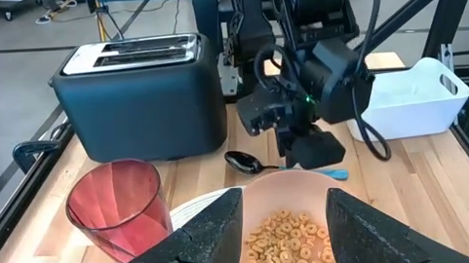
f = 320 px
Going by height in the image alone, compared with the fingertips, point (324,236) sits lower.
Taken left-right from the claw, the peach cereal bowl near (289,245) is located 3.2 cm to the right.
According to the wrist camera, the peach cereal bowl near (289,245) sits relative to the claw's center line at 21.3 cm down.
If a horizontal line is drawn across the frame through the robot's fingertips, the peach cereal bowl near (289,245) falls below it.
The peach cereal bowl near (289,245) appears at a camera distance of 42.0 cm.
